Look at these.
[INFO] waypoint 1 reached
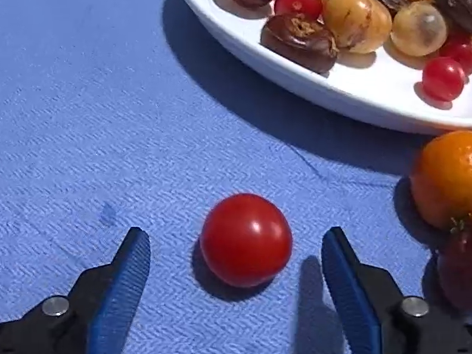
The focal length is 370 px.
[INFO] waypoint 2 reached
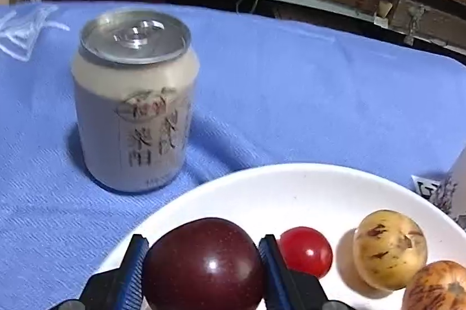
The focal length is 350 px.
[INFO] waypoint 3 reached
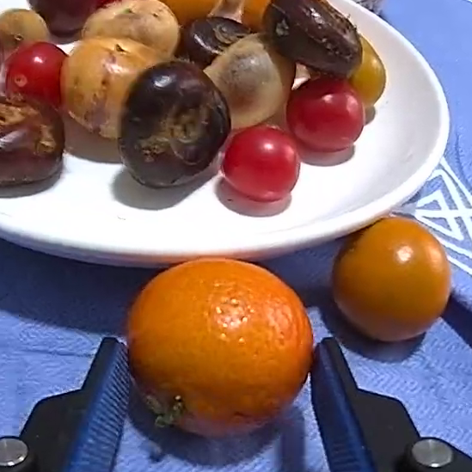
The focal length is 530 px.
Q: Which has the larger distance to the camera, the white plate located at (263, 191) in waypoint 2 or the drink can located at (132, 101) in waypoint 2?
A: white plate
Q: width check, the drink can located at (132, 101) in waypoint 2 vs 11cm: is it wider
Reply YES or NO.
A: NO.
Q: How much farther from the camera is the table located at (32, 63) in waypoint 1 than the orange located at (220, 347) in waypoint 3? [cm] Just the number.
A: 7.1
